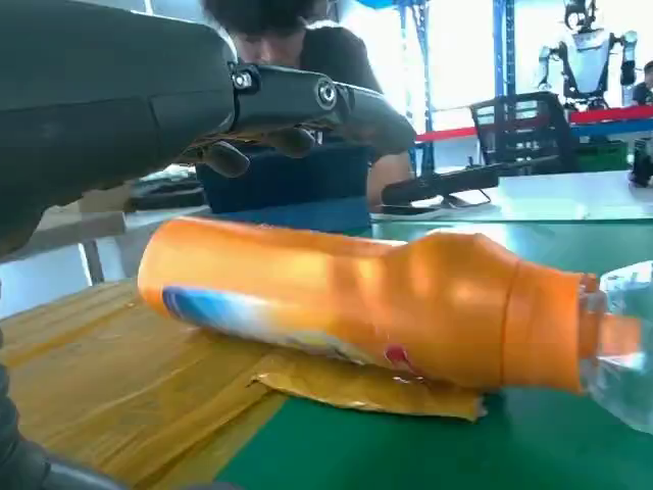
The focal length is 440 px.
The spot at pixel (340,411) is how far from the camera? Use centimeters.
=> 21.1 cm.
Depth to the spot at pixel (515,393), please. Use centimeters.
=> 21.5 cm.
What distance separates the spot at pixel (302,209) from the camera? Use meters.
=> 0.602 m.
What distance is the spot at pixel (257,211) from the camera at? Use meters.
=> 0.615 m.
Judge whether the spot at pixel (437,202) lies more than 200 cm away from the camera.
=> Nope.
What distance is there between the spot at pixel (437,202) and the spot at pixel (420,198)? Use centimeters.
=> 3.9 cm.
